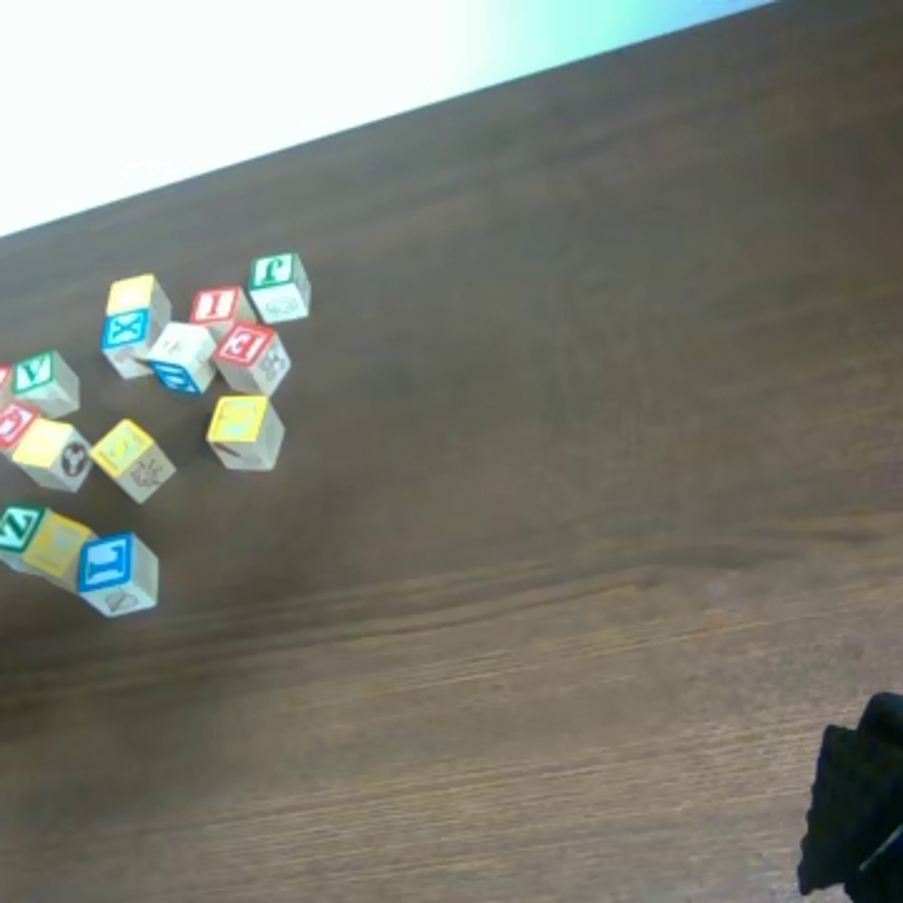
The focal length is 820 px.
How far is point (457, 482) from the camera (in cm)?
42.9
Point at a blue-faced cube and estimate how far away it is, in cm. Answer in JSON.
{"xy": [119, 578], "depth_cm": 41.4}
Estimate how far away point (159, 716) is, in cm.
40.0
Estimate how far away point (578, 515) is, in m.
0.40
